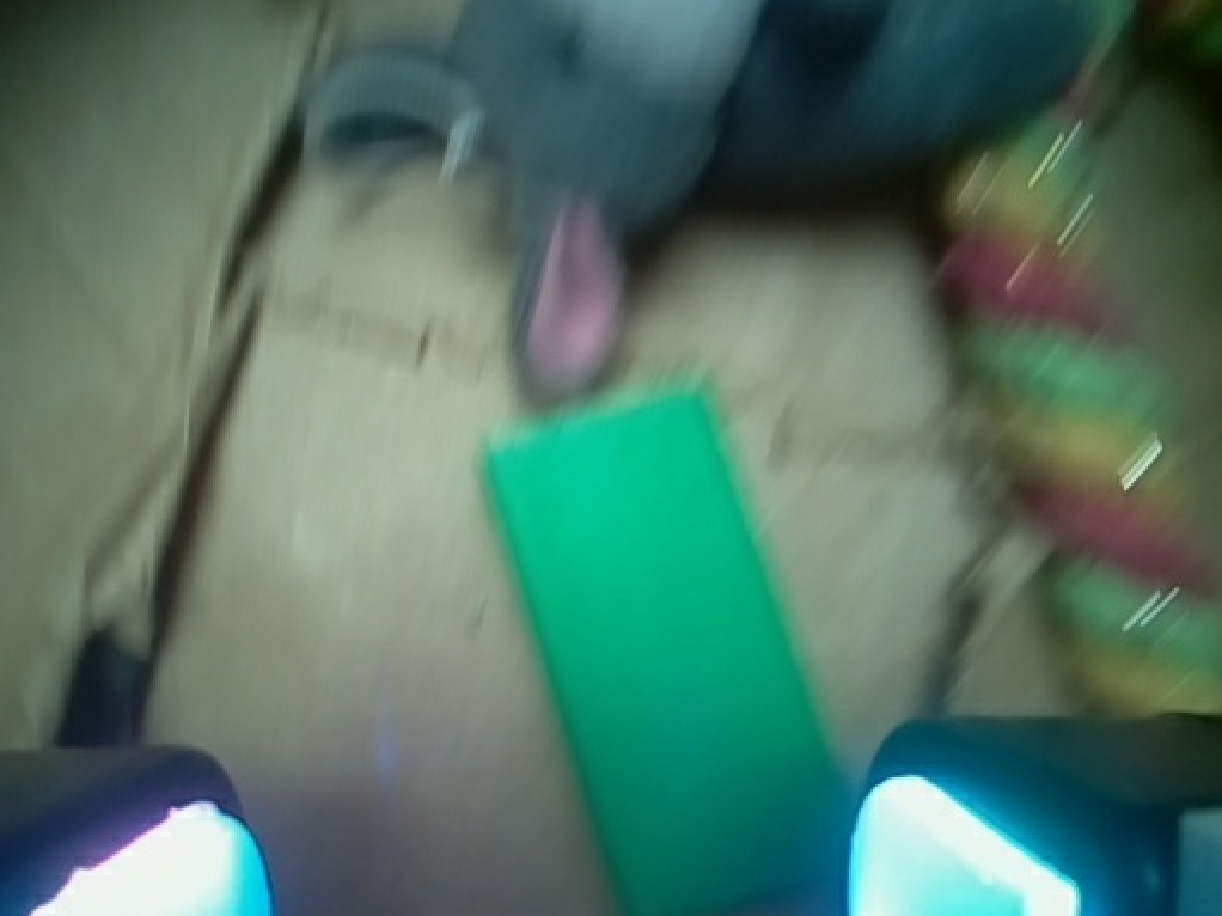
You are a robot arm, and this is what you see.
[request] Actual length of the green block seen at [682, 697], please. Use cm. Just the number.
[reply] 5.9
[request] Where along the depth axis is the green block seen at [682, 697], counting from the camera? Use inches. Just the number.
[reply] 3.6
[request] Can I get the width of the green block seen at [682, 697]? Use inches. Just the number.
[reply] 1.1
